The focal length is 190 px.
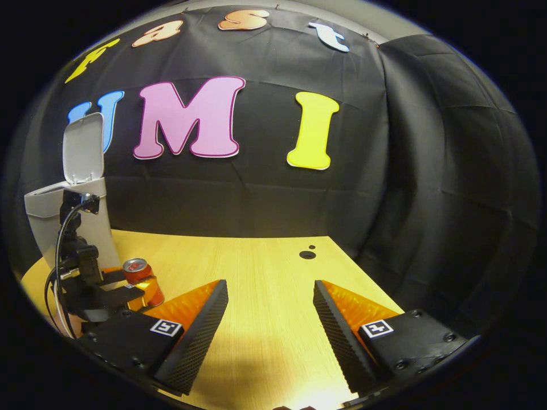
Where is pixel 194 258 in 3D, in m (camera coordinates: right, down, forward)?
(-0.238, 0.184, 0.490)

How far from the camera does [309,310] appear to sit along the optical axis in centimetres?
32.7

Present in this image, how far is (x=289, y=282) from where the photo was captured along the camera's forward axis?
16.70 inches

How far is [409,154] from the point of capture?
0.53 metres

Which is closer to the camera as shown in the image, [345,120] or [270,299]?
[270,299]

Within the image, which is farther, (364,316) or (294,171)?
(294,171)

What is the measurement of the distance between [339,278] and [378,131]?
0.63 meters

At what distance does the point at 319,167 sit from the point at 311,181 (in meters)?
0.06

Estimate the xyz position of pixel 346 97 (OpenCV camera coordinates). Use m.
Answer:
(0.266, -0.444, 0.510)

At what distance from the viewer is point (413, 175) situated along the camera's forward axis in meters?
0.53

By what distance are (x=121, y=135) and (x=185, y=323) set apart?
64.9 centimetres

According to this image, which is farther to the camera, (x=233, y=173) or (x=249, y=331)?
(x=233, y=173)

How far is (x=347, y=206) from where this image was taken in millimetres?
680

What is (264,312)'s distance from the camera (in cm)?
31.7

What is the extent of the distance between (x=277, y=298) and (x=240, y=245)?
0.925 ft

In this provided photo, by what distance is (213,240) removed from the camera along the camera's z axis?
61.8 centimetres

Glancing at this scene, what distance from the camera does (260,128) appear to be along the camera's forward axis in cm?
49.6

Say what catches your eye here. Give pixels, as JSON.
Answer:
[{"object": "can", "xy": [137, 270]}, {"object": "cable", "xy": [57, 263]}, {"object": "bin", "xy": [43, 201]}]
